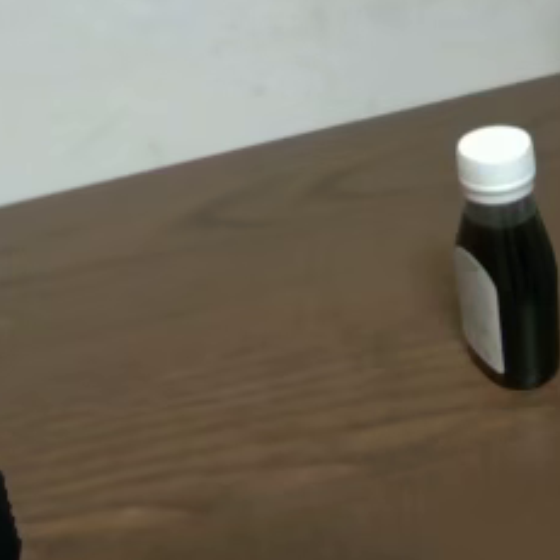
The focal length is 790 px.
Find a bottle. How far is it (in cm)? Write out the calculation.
Location: (503, 258)
Opposite edges: (455, 260), (552, 255)
Apparent span = √((552 − 455)² + (260 − 255)²) = 97 px
True span ≈ 3.9 cm
Distance = focal length × true span ÷ apparent span = 790 × 3.9 ÷ 97 = 31.8 cm
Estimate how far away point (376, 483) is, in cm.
31.5
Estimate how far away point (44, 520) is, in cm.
32.8
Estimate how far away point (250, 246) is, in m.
0.49
